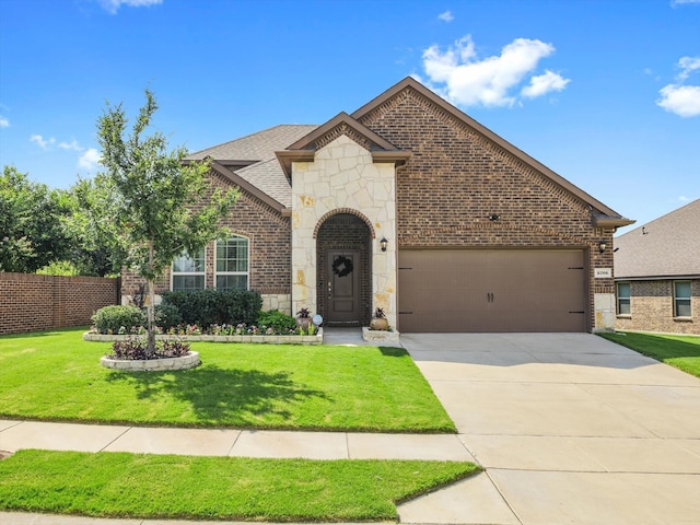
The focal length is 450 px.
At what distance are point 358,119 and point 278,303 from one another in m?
6.04

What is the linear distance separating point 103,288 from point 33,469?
1464 centimetres

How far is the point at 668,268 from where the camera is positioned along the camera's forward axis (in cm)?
2061

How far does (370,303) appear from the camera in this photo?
1425cm

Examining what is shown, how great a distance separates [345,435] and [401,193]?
29.8ft

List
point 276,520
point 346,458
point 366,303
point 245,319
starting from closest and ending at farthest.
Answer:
point 276,520 < point 346,458 < point 245,319 < point 366,303

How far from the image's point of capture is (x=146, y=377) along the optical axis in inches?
307

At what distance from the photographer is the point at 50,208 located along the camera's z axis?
19312 millimetres

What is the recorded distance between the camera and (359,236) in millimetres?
15117

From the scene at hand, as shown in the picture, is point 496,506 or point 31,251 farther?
point 31,251

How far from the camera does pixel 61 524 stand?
3709 mm

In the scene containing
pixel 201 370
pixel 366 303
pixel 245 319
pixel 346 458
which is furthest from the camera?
pixel 366 303

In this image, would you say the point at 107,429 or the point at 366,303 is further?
the point at 366,303

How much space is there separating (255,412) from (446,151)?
10210mm

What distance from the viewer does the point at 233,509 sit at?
3854 mm

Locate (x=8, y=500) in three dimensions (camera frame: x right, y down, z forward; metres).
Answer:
(-2.98, 2.07, 3.95)

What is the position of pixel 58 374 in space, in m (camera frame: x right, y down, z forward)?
(-5.02, 1.93, 7.80)

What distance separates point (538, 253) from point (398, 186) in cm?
476

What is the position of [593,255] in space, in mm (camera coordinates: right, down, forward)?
(7352, -215, 13680)

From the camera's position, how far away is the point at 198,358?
8766 mm

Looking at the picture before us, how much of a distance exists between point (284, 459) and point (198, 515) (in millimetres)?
1203

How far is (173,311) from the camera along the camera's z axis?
474 inches

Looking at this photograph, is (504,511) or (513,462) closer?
(504,511)
